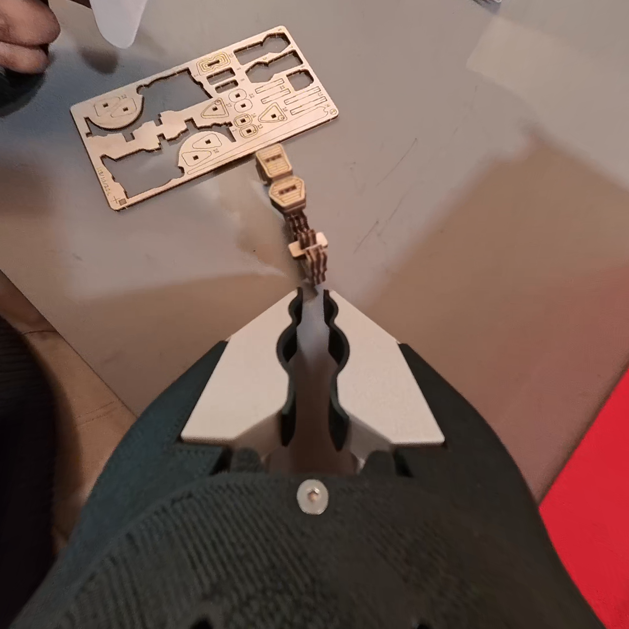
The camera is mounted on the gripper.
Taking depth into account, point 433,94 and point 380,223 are 4.4 in apart.
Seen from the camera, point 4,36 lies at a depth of 5.6 in.
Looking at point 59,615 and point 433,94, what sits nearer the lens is point 59,615.
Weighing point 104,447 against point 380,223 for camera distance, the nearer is point 380,223.
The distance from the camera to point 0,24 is 5.4 in.
